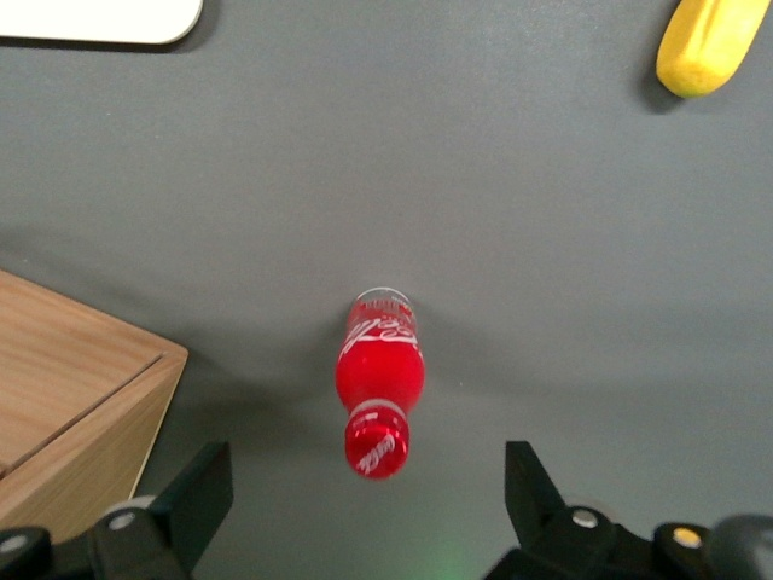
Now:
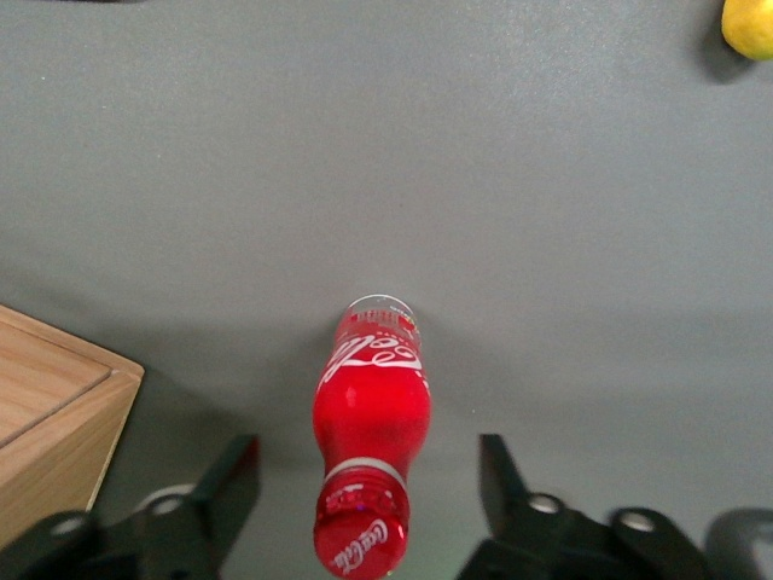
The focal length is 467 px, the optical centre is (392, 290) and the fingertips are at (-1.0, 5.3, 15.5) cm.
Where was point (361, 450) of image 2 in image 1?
[374, 395]
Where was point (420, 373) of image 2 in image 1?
[417, 347]
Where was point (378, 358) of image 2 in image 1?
[384, 334]
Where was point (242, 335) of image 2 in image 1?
[269, 322]
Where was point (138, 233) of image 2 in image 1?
[183, 239]
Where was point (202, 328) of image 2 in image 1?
[235, 316]
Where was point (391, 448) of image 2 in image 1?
[396, 397]
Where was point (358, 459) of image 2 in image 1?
[372, 400]
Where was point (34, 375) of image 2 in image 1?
[106, 353]
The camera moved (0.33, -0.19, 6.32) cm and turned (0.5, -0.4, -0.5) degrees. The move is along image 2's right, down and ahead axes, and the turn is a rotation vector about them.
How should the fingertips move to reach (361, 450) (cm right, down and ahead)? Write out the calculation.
Same point in image 1: (374, 395)
Lens distortion: small
Corrected for the turn = (374, 395) rotated by (-0.5, 0.4, 0.5) degrees = (376, 399)
Parallax in y = 399 − 450 = -51 px
Pixels from centre = 399 − 290 = 109 px
Depth = (focal length × move down − pixels from centre × move ahead) ÷ parallax = (467 × (-0.19) − 109 × 6.32) ÷ (-51) = (-88.73 − 688.88) ÷ (-51) = -777.61 ÷ (-51) = 15.2 cm
Right of the camera = (x − centre x) × depth ÷ focal length = (361 − 392) × 15.2 ÷ 467 = -1.0 cm
Down from the camera = (y − centre y) × depth ÷ focal length = (450 − 290) × 15.2 ÷ 467 = 5.2 cm
From the fingertips = (right, down, depth) − fingertips = (-1.0, 5.2, 15.2) − (-1.0, 5.3, 15.5) = (0.0, -0.1, -0.3) cm
If I closed now, would that point be between the fingertips? yes
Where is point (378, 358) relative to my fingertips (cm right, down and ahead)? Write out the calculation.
Same point in image 1: (384, 334)
Lens distortion: small
Corrected for the turn = (384, 334) rotated by (-0.5, 0.4, 0.5) degrees = (387, 338)
Parallax in y = 338 − 358 = -20 px
Pixels from centre = 338 − 290 = 48 px
Depth = (focal length × move down − pixels from centre × move ahead) ÷ parallax = (467 × (-0.19) − 48 × 6.32) ÷ (-20) = (-88.73 − 303.36) ÷ (-20) = -392.09 ÷ (-20) = 19.6 cm
Right of the camera = (x − centre x) × depth ÷ focal length = (378 − 392) × 19.6 ÷ 467 = -0.6 cm
Down from the camera = (y − centre y) × depth ÷ focal length = (358 − 290) × 19.6 ÷ 467 = 2.9 cm
From the fingertips = (right, down, depth) − fingertips = (-0.6, 2.9, 19.6) − (-1.0, 5.3, 15.5) = (0.4, -2.4, 4.1) cm
If I closed now, would that point be between the fingertips? no
